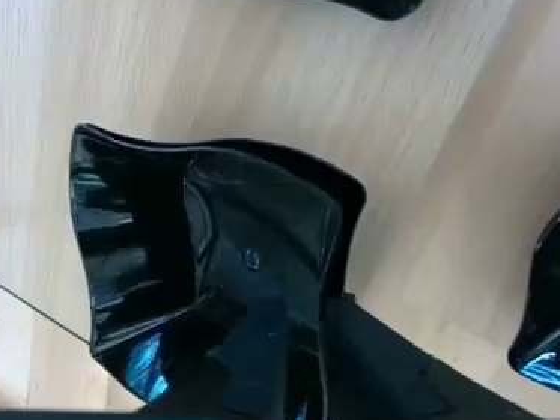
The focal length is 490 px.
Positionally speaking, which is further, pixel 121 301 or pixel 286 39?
pixel 286 39

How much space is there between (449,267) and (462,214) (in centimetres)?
2.0

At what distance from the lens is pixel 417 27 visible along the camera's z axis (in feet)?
0.526

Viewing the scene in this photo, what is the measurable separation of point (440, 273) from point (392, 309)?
2.3 centimetres

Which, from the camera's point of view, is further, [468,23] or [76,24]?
[76,24]

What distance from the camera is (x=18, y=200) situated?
23.4cm

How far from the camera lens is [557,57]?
154 millimetres

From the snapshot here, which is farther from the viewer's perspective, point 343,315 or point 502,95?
point 502,95

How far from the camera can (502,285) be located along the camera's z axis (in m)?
0.176

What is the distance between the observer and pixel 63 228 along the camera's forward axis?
230 mm

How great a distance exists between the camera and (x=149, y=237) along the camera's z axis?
0.129m

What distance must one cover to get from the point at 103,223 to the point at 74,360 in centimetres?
18.1

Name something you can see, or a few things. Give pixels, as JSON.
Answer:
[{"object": "wavy-rimmed plate", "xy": [202, 231]}]

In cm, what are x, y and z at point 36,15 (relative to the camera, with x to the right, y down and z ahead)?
(-10.0, -8.0, 19.8)

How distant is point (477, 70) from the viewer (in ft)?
0.529

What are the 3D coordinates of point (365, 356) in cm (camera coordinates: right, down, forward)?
(1.3, 2.2, 7.4)

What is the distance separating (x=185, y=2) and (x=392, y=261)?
0.396 ft

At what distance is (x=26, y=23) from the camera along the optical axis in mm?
200
